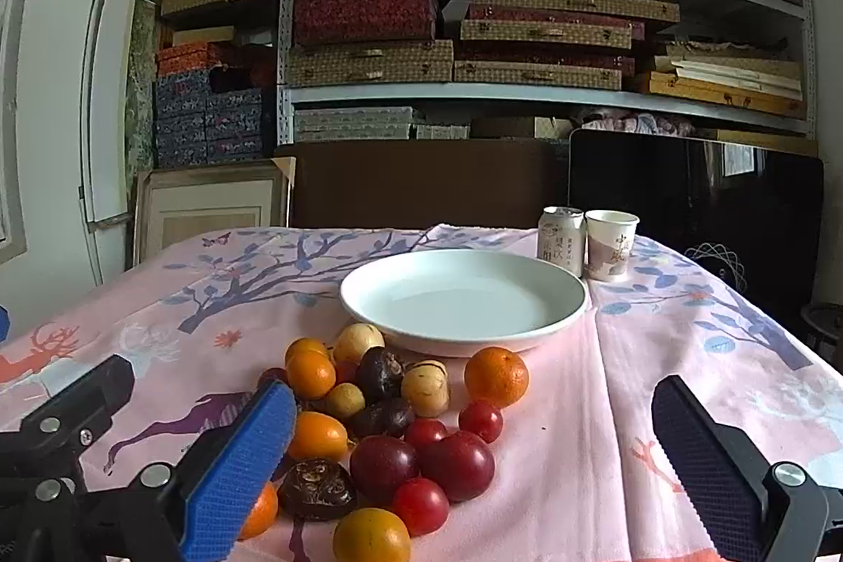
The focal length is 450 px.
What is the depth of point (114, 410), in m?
0.104
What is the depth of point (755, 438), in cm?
25.5
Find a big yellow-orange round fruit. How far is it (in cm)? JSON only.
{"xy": [369, 542], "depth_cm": 16.3}
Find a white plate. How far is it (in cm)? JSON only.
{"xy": [445, 303], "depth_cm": 48.9}
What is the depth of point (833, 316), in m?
1.103
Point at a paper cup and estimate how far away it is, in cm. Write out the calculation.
Position in the image: (610, 231)
Endpoints: (586, 245), (632, 245)
Span in pixels = 632 − 586 = 46 px
True span ≈ 6.1 cm
Distance from the camera = focal length × true span ÷ span in pixels = 450 × 6.1 ÷ 46 = 59.7 cm
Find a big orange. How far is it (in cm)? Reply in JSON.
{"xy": [264, 512], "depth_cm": 18.2}
